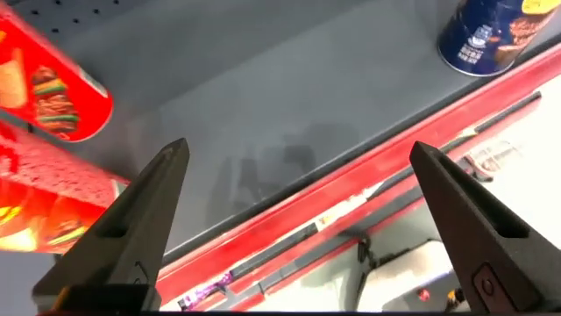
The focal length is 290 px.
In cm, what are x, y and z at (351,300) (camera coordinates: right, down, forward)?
(25.0, 47.4, 99.6)

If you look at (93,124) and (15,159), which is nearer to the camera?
(15,159)

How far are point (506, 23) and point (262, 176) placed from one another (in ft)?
0.718

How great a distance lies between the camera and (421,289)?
0.887 m

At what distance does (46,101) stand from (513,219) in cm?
30.2

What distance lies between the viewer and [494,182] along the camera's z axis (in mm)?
1159

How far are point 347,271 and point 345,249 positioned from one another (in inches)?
2.95

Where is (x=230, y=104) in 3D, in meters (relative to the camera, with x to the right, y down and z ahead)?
(-0.048, -0.057, 0.277)

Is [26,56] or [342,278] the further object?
[342,278]

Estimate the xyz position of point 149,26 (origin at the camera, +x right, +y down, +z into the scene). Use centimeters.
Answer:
(-15.0, -15.9, 32.8)

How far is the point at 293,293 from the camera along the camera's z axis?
1.004 metres

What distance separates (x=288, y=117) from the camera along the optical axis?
0.264m

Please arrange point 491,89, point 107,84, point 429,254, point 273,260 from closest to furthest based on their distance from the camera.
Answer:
point 491,89 < point 107,84 < point 273,260 < point 429,254

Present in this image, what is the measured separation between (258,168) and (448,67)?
198 millimetres

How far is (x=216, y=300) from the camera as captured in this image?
609 mm

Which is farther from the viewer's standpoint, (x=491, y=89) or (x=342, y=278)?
(x=342, y=278)

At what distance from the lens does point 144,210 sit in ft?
0.275

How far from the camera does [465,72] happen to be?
0.257 meters

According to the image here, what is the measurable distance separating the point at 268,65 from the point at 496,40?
19.4 cm

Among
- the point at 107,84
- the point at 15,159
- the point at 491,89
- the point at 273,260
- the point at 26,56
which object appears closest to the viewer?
the point at 15,159

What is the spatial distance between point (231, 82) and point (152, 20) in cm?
14.0

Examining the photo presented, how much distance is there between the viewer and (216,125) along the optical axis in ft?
0.885

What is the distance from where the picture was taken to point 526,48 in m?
0.259
